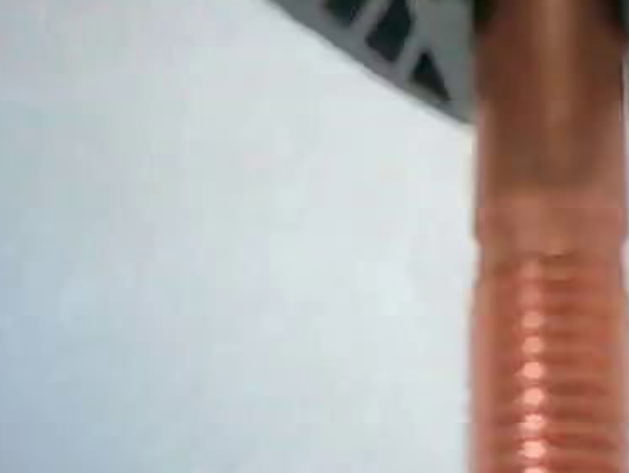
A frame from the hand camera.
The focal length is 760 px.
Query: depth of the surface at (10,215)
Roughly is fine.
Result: The estimated depth of the surface at (10,215) from the camera is 7 in.
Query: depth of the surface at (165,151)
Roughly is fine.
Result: The estimated depth of the surface at (165,151) from the camera is 7 in.
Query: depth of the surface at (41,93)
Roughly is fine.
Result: The estimated depth of the surface at (41,93) from the camera is 7 in.
